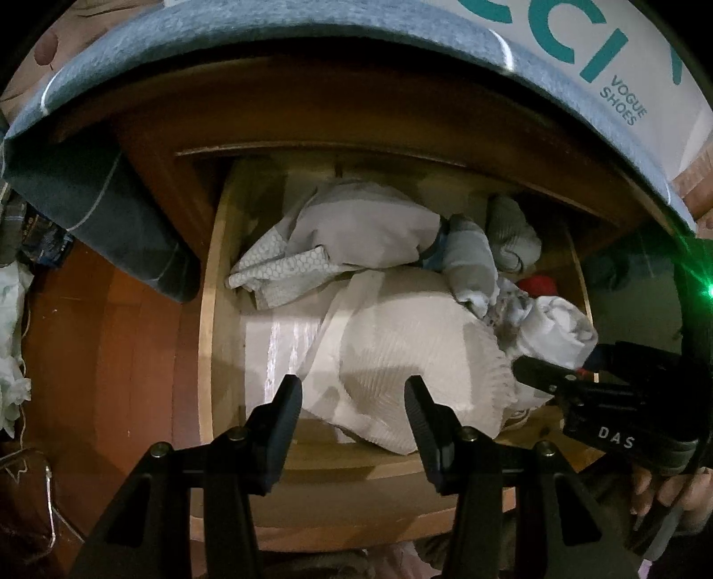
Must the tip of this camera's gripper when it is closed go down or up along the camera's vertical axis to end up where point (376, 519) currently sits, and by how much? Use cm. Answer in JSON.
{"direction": "down", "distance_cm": 6.3}

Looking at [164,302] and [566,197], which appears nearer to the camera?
[566,197]

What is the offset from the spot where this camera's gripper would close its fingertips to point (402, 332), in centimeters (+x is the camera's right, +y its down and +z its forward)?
(3.4, -1.8, 4.9)

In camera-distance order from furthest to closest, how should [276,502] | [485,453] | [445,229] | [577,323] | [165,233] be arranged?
[445,229]
[165,233]
[577,323]
[276,502]
[485,453]

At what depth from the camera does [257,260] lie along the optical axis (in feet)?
0.634

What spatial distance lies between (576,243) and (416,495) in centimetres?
31.6

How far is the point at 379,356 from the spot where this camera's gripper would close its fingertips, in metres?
0.051

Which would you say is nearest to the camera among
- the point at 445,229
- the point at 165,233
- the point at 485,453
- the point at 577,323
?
the point at 485,453

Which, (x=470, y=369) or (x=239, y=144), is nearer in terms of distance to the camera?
(x=239, y=144)

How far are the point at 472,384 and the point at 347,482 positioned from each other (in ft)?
0.338

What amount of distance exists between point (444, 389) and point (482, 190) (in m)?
0.266

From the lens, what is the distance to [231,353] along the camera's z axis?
19.5 cm

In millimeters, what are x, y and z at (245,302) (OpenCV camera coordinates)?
(-94, -4, 231)

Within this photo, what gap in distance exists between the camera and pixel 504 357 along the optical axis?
16.5cm

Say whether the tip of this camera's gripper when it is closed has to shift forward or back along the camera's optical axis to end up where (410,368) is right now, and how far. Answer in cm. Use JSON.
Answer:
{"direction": "forward", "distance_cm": 4.1}

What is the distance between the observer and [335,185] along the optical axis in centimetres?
17.3

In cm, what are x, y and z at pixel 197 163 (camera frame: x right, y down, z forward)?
(-10.4, -9.7, 14.5)

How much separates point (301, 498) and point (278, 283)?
0.491 ft

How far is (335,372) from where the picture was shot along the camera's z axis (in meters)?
0.191

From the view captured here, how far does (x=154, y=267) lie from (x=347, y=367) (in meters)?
0.190

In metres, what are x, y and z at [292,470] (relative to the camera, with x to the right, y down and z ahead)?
(-0.040, 0.111, 0.158)

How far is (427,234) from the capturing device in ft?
0.573

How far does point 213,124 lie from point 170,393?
0.494 meters

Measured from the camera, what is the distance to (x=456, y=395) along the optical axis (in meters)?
0.165

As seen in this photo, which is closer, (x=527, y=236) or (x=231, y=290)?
(x=231, y=290)

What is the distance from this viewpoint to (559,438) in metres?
0.162

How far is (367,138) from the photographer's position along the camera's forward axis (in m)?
0.115
